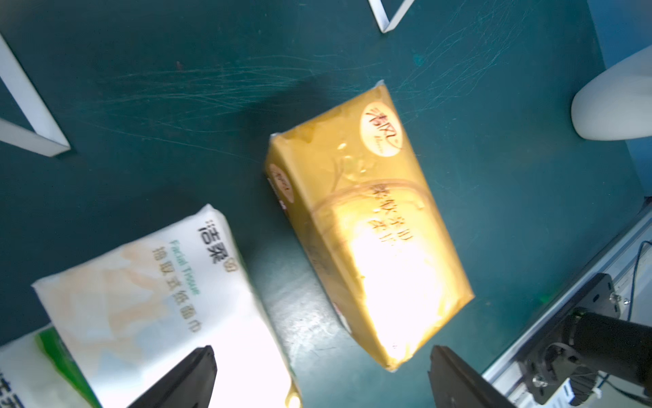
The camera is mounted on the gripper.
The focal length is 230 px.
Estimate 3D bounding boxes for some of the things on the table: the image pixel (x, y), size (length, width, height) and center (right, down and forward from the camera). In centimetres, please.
gold tissue pack: [349, 180], [15.0, 8.5, 6.9], [2.5, 1.7, 17.4] cm

